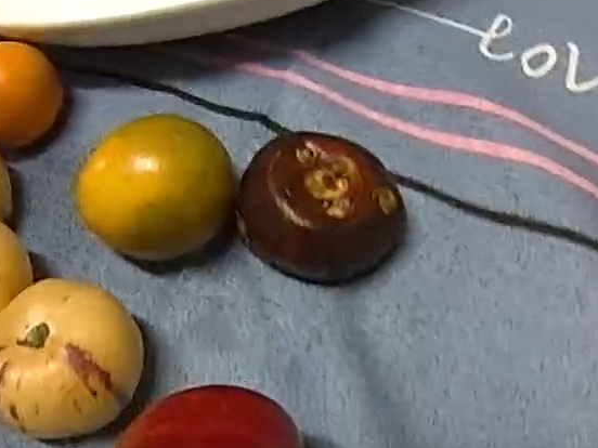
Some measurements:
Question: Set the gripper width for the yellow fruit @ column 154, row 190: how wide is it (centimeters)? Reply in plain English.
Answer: A grasp on the yellow fruit @ column 154, row 190 requires a jaw opening of about 3.9 centimeters.

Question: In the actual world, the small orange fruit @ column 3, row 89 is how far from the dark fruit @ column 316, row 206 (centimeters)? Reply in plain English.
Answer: Going straight from the small orange fruit @ column 3, row 89 to the dark fruit @ column 316, row 206 covers 10.9 centimeters.

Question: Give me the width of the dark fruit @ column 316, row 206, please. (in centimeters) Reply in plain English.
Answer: The real width of the dark fruit @ column 316, row 206 is roughly 4.2 centimeters.

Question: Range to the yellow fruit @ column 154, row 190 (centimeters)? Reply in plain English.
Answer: The depth of the yellow fruit @ column 154, row 190 is 16.0 centimeters.

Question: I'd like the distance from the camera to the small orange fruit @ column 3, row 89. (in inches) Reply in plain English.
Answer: In this image, the depth of the small orange fruit @ column 3, row 89 is roughly 7.8 inches.

